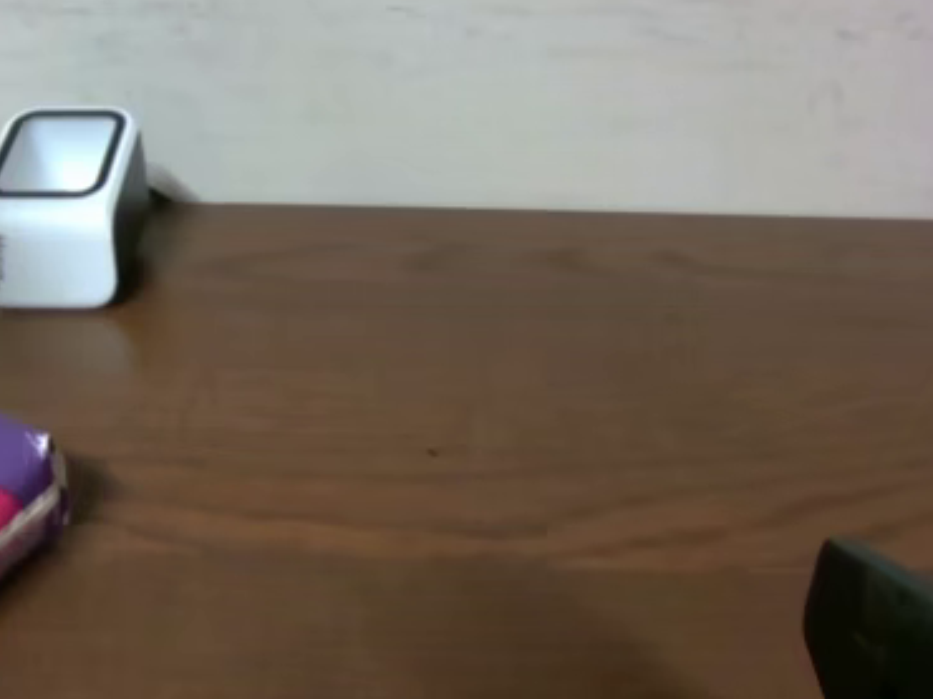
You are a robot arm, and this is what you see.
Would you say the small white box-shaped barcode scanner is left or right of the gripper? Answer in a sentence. Relative to my fingers, the small white box-shaped barcode scanner is on my left.
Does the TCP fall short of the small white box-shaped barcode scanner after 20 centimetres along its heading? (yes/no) Yes.
